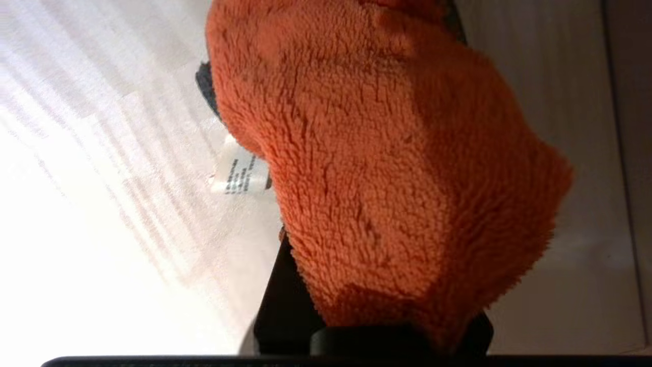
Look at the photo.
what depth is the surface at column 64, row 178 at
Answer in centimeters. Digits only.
14.9

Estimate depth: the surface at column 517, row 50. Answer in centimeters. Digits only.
11.7

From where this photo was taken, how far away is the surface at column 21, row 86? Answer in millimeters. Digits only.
135

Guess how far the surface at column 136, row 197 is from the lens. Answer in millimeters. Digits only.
150

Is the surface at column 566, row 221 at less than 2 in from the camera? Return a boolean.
False

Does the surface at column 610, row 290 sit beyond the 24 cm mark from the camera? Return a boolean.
False

